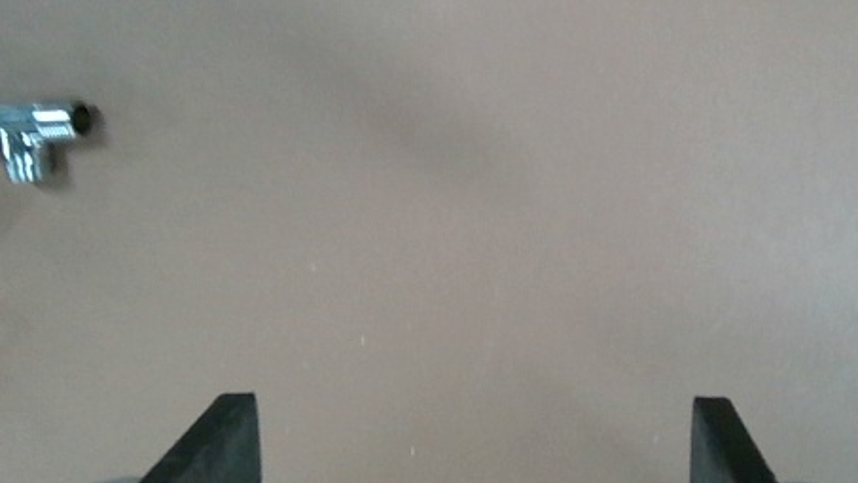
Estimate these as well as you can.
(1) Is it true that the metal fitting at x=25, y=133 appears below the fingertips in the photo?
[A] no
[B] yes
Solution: [A]
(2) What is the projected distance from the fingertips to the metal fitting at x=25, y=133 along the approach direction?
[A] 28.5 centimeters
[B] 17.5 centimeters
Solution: [B]
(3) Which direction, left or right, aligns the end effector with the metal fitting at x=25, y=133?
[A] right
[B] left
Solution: [B]
